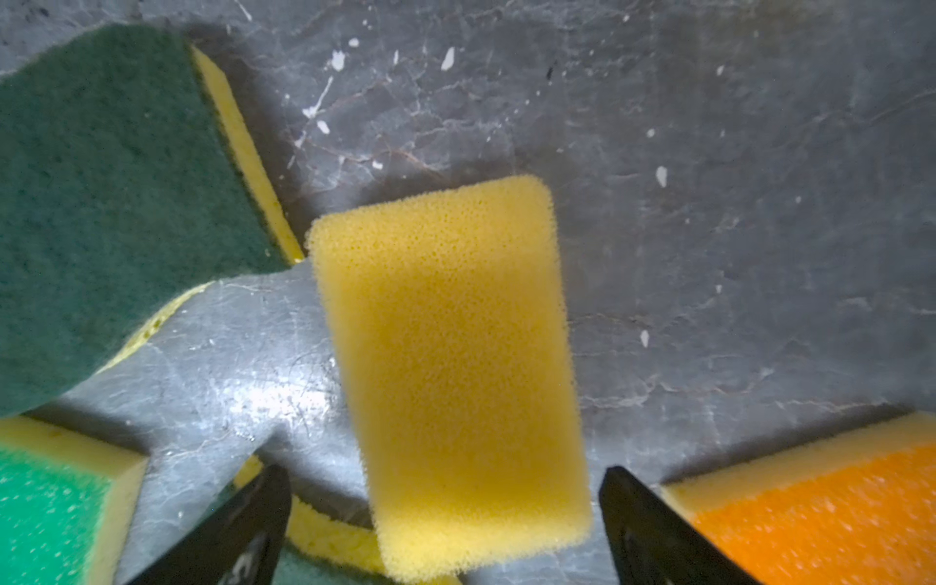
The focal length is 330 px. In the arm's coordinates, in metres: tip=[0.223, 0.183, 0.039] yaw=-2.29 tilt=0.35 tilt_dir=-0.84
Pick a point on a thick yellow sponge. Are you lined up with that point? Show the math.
Thick yellow sponge: pixel (437, 269)
Spot straight below the gripper: (452, 473)
Offset right in the image ≈ -0.005 m
Offset up in the image ≈ 0.057 m
Image right, in the arm's axes = (cos(yaw), sin(yaw)) = (cos(-2.29), sin(-2.29)) = (-0.659, -0.752)
Image up, in the arm's axes = (-sin(yaw), cos(yaw)) = (0.752, -0.659)
Move = offset right × image right + offset up × image up = -0.005 × (-0.659, -0.752) + 0.057 × (0.752, -0.659) = (0.046, -0.034) m
Target = tip + move = (0.223, 0.183) + (0.046, -0.034) = (0.269, 0.149) m
Length of the move = √(0.046² + (-0.034)²) = 0.057 m
Lined up (within 0.02 m)? 0.057 ≥ 0.02, so no
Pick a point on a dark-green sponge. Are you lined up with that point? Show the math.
Dark-green sponge: pixel (131, 218)
Spot straight below the gripper: (452, 473)
Offset right in the image ≈ -0.090 m
Offset up in the image ≈ 0.069 m
Image right, in the arm's axes = (cos(yaw), sin(yaw)) = (cos(-2.29), sin(-2.29)) = (-0.659, -0.752)
Image up, in the arm's axes = (-sin(yaw), cos(yaw)) = (0.752, -0.659)
Move = offset right × image right + offset up × image up = -0.090 × (-0.659, -0.752) + 0.069 × (0.752, -0.659) = (0.111, 0.022) m
Target = tip + move = (0.223, 0.183) + (0.111, 0.022) = (0.334, 0.205) m
Length of the move = √(0.111² + 0.022²) = 0.113 m
Lined up (within 0.02 m)? 0.113 ≥ 0.02, so no
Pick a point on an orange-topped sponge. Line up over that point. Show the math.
Orange-topped sponge: pixel (824, 513)
Spot straight below the gripper: (452, 473)
Offset right in the image ≈ 0.138 m
Offset up in the image ≈ -0.028 m
Image right, in the arm's axes = (cos(yaw), sin(yaw)) = (cos(-2.29), sin(-2.29)) = (-0.659, -0.752)
Image up, in the arm's axes = (-sin(yaw), cos(yaw)) = (0.752, -0.659)
Move = offset right × image right + offset up × image up = 0.138 × (-0.659, -0.752) + (-0.028) × (0.752, -0.659) = (-0.112, -0.085) m
Target = tip + move = (0.223, 0.183) + (-0.112, -0.085) = (0.111, 0.098) m
Length of the move = √((-0.112)² + (-0.085)²) = 0.141 m
Lined up to begin with (within 0.02 m)? 0.141 ≥ 0.02, so no
